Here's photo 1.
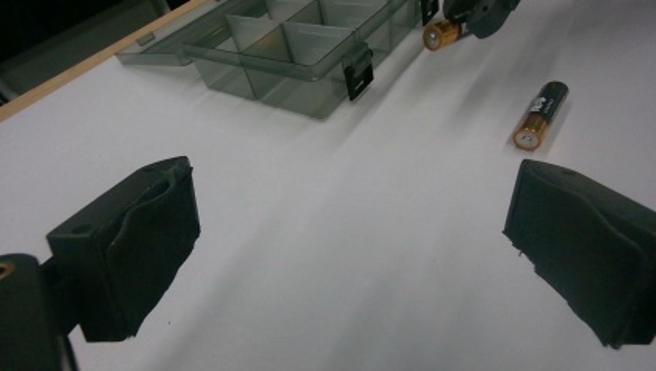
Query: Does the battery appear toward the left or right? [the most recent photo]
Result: right
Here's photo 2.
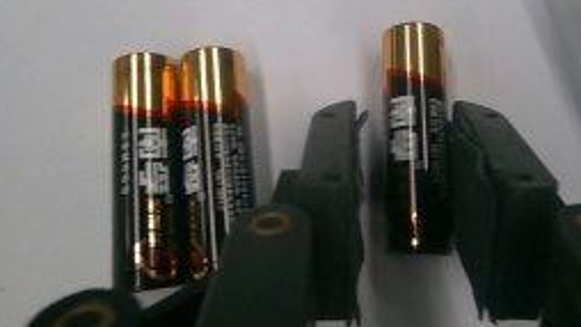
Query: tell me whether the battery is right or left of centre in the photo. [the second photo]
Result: right
